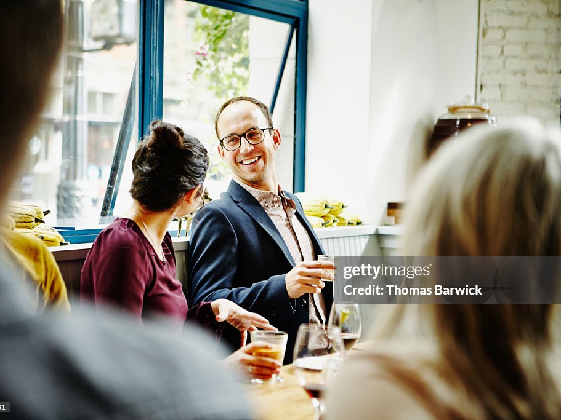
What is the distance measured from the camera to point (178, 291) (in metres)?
2.10

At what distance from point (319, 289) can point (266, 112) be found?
92 centimetres

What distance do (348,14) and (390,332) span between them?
10.7 feet

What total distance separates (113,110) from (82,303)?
125 cm

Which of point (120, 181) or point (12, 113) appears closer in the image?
point (12, 113)

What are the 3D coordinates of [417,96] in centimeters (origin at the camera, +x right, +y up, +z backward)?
(88, 73, -406)

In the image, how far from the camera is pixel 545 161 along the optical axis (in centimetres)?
79

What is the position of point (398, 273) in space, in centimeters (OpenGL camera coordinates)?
(21, -11, -115)

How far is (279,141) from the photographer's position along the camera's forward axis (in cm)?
280

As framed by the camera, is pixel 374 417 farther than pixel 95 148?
No

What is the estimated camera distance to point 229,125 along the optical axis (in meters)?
2.64

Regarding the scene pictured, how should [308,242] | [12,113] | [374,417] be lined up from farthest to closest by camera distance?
[308,242] → [374,417] → [12,113]

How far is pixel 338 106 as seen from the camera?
12.6 feet

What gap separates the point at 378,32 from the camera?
12.3 feet

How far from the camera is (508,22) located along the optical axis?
4.38m

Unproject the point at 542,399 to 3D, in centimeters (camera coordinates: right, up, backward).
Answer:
(31, -22, -75)

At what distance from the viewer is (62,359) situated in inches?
12.9

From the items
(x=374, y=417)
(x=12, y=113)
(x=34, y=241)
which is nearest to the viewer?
(x=12, y=113)

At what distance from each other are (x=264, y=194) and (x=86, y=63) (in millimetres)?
1031

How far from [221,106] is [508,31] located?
2.61m

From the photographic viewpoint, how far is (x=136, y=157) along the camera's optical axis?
200 centimetres

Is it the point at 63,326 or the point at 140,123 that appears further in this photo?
the point at 140,123

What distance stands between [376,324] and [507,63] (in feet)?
13.1
